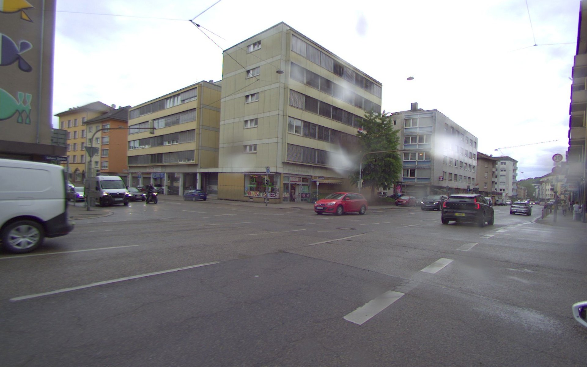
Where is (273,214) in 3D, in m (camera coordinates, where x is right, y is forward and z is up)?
(-1.22, 16.36, -1.50)

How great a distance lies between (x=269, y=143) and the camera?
3406 cm

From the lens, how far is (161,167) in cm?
5176

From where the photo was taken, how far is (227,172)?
128 feet

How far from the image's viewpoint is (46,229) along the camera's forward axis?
6.10 m

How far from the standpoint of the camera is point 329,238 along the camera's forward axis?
8658mm

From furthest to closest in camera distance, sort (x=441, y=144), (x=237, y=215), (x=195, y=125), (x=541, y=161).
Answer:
(x=441, y=144) → (x=195, y=125) → (x=541, y=161) → (x=237, y=215)

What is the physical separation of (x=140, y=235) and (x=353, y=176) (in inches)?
1341

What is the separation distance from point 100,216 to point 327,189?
35434mm

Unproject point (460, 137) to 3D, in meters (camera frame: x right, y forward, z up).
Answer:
(35.47, 64.85, 10.01)

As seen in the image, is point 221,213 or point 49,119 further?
point 49,119

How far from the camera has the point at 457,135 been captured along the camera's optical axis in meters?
62.7

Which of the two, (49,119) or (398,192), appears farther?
(398,192)

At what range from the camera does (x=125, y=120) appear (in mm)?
71022

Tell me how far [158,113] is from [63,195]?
50.7m

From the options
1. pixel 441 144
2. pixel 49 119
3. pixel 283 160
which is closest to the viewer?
pixel 49 119

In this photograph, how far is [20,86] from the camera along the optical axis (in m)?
16.8

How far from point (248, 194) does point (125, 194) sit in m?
14.1

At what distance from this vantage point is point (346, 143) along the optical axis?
43.7m

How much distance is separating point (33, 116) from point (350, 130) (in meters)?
35.7

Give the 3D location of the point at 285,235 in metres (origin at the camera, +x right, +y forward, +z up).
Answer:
(-0.30, 8.83, -1.42)

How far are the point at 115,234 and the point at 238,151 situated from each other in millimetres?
30147

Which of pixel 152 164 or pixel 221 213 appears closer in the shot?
pixel 221 213
